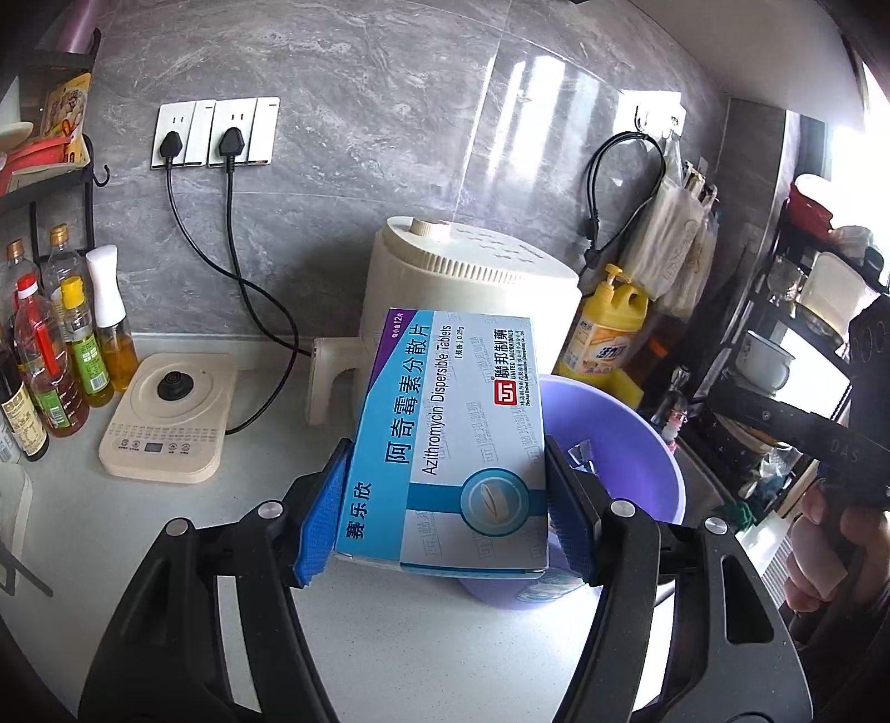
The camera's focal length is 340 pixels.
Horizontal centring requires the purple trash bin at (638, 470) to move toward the left.
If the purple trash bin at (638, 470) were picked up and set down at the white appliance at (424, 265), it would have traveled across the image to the left.
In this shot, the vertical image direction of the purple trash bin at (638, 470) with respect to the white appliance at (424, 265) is down.
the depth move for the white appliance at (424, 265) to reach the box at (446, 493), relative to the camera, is closer
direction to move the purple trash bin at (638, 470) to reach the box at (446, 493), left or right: left
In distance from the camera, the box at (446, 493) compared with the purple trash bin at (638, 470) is closer.
